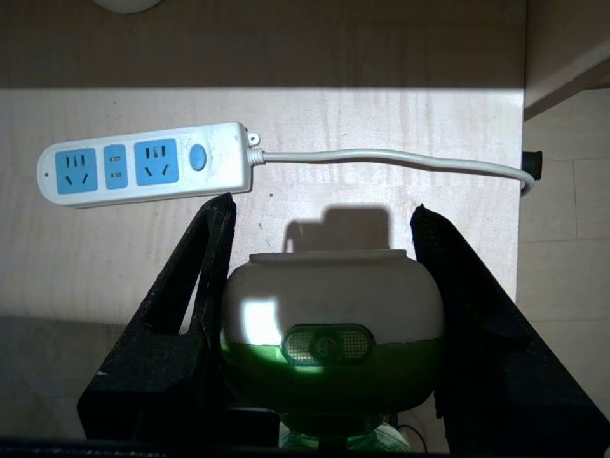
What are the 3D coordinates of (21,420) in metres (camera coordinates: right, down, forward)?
(-0.905, 0.611, 1.264)

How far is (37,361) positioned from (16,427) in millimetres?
240

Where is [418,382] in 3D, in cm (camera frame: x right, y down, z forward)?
(2.2, 2.9, 7.9)

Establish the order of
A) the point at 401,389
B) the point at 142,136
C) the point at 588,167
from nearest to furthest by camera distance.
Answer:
the point at 401,389 → the point at 142,136 → the point at 588,167

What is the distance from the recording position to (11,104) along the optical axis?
1.148ft

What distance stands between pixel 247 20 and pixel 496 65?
0.671ft

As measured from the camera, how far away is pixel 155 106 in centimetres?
34.4

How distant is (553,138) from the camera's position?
40.67 inches

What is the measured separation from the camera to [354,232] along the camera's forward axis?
34.1cm

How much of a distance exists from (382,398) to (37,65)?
16.02 inches

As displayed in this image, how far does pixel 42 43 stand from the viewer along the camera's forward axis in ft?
1.14

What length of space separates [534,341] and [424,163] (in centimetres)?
24.9

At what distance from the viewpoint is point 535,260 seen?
3.530 feet

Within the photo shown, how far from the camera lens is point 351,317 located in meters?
0.08

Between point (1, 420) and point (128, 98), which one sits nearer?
point (128, 98)

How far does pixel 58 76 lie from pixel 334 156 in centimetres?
25.1

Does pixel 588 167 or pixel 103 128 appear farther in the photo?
pixel 588 167

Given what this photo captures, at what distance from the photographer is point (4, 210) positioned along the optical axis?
13.91 inches

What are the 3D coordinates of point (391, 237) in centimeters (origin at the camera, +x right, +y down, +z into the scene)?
(7.1, 0.7, 34.0)

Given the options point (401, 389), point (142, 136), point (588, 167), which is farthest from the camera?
point (588, 167)

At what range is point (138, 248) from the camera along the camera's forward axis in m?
0.35

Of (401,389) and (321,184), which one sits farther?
(321,184)

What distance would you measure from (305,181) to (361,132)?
61 millimetres
